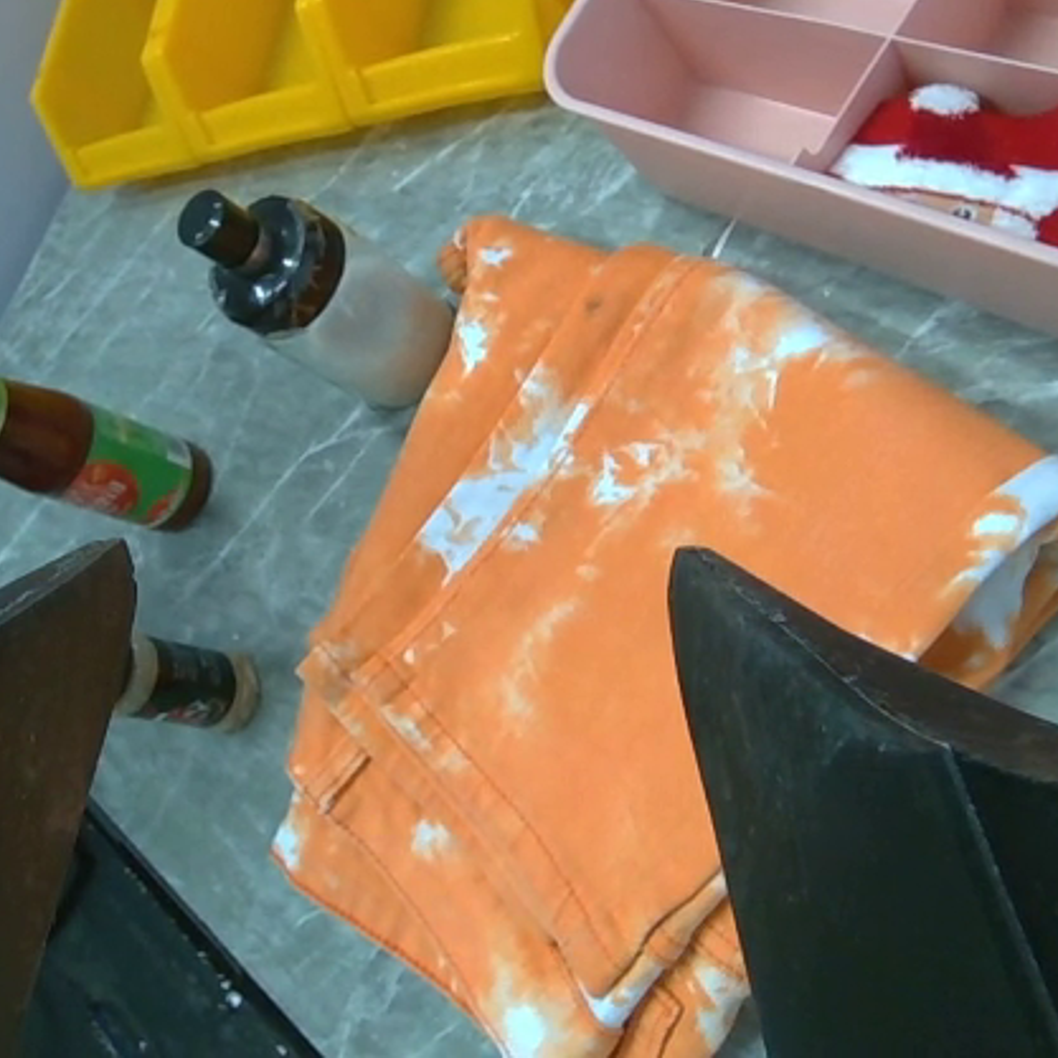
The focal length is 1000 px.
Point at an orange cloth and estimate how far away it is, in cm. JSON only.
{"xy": [633, 404], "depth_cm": 38.0}
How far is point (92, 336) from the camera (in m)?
0.661
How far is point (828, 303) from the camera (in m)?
0.388
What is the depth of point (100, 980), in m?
0.487
